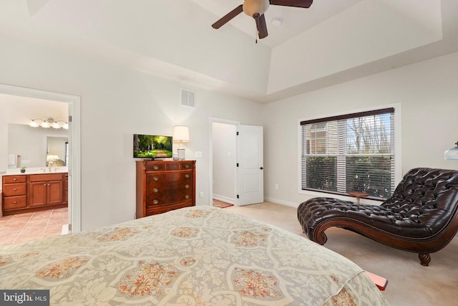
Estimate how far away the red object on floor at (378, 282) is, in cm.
131.7
